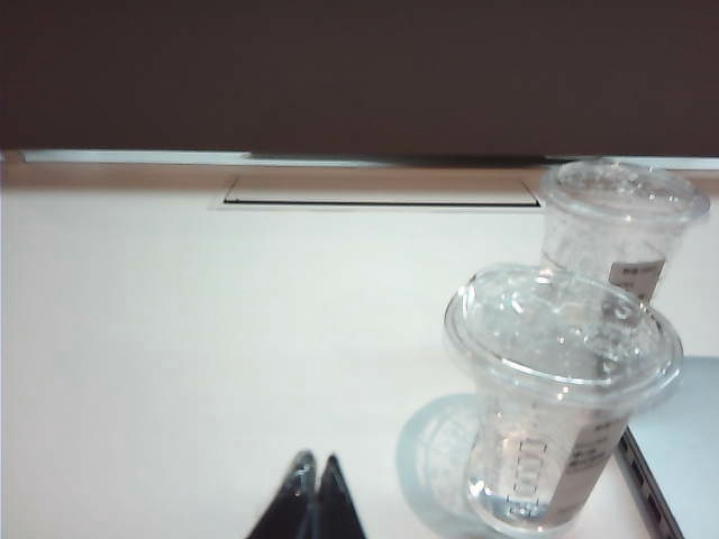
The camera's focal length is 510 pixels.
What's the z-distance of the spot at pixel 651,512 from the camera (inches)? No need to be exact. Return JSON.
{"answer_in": 10}
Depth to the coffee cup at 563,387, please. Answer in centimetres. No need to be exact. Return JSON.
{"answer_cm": 19}
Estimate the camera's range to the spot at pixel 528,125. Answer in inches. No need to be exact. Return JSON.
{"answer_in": 27}
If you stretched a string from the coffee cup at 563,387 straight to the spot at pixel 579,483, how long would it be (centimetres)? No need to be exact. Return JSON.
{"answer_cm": 6}
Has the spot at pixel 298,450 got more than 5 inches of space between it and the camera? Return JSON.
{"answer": true}
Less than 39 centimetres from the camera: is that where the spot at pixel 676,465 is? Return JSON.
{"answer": true}
